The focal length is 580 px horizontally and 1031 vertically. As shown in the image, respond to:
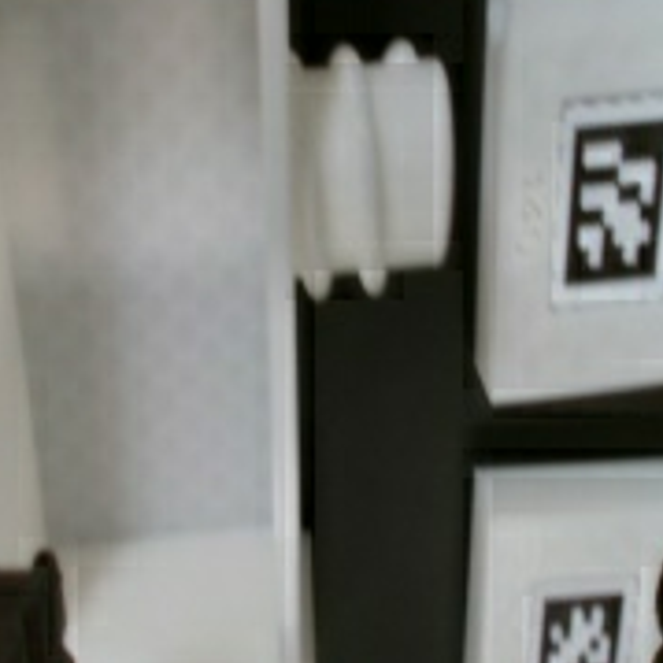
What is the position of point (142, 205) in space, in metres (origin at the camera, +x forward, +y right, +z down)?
(0.124, -0.040, -0.015)

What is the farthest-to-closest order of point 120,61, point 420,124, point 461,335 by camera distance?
1. point 461,335
2. point 120,61
3. point 420,124

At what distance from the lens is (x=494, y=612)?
141 mm

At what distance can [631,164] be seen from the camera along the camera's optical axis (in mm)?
119

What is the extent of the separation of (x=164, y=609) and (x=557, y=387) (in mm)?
93

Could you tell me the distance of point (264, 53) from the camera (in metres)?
0.077

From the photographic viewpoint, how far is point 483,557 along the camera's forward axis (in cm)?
14.2

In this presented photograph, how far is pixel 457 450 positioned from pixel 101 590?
0.285 feet

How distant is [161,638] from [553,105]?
105 mm

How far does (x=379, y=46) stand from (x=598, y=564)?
0.085 meters

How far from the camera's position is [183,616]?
0.135 metres

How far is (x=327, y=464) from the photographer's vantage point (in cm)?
14.3

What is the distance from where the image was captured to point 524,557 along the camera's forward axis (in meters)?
0.139

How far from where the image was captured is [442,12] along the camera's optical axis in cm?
12.1

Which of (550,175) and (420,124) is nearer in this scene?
(420,124)

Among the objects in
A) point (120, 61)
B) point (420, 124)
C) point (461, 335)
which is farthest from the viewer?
point (461, 335)

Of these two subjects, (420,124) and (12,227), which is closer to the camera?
(420,124)

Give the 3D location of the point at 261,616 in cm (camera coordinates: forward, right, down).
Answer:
(13.3, -1.6, 3.6)

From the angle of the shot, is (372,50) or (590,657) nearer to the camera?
(372,50)

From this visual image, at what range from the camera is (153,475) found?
138 millimetres

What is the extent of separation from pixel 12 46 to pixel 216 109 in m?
0.040

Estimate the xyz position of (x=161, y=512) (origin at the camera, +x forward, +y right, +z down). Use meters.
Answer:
(0.140, -0.041, 0.024)

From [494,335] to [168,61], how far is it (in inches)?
2.96
